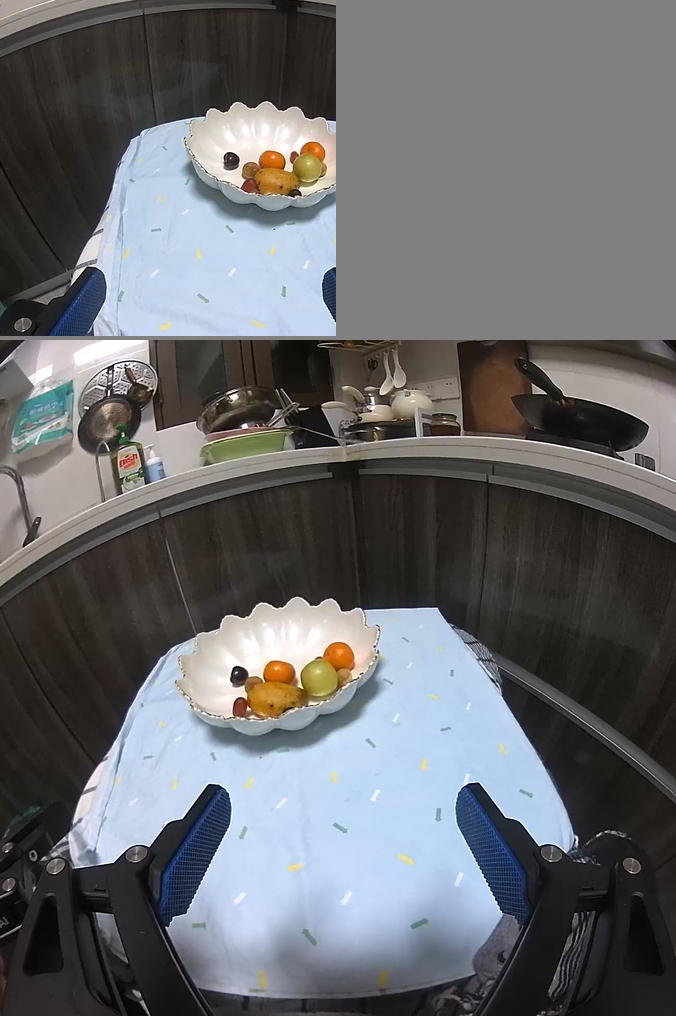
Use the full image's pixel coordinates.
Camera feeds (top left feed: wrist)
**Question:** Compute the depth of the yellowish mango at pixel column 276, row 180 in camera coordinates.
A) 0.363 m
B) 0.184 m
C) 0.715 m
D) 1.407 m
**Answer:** A

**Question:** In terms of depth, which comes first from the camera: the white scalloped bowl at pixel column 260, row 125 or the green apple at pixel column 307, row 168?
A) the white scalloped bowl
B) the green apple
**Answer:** B

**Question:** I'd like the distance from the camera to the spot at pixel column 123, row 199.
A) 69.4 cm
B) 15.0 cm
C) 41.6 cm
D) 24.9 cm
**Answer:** C

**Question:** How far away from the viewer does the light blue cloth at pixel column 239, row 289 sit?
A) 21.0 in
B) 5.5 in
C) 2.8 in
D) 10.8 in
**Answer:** D

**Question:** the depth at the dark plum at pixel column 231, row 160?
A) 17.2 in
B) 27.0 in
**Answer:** A

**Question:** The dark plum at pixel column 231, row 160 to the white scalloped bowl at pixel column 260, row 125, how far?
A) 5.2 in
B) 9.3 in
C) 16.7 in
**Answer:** A

